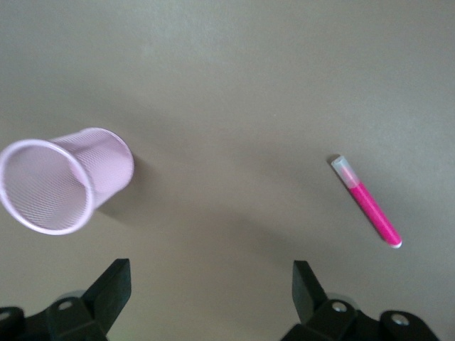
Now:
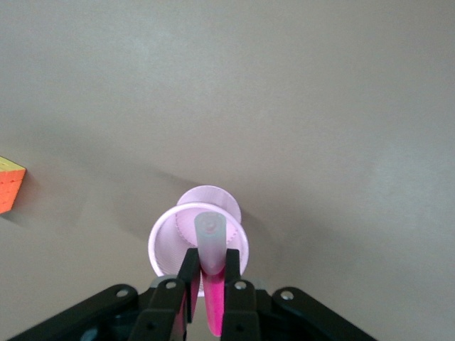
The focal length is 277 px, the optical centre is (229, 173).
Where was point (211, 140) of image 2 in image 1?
[94, 78]
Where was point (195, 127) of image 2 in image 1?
[77, 64]
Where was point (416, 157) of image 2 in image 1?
[317, 100]
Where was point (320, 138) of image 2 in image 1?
[210, 77]
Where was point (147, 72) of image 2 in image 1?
out of view
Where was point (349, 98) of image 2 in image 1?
[239, 29]
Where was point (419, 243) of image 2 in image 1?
[321, 195]
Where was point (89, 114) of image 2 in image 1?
out of view
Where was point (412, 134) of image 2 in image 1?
[313, 73]
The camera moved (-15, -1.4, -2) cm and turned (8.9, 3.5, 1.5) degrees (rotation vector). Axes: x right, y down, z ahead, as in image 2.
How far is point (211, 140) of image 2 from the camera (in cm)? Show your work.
Match in image 1: (94, 78)
Lens distortion: small
Corrected for the turn = (94, 78) rotated by (-8.9, -3.5, -1.5) degrees = (76, 125)
Disparity in x = 76 - 211 = -135 px
Pixels from centre = 76 - 229 = -153 px
Depth = (focal length * move right - pixels from centre * move ahead) / disparity = (277 * (-15) - (-153) * (-2)) / (-135) = (-4155 - 306) / (-135) = -4461 / (-135) = 33.0 cm
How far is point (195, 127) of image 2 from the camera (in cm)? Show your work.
Match in image 1: (77, 64)
Lens distortion: small
Corrected for the turn = (77, 64) rotated by (-8.9, -3.5, -1.5) degrees = (60, 112)
Disparity in x = 60 - 195 = -135 px
Pixels from centre = 60 - 229 = -169 px
Depth = (focal length * move right - pixels from centre * move ahead) / disparity = (277 * (-15) - (-169) * (-2)) / (-135) = (-4155 - 338) / (-135) = -4493 / (-135) = 33.3 cm
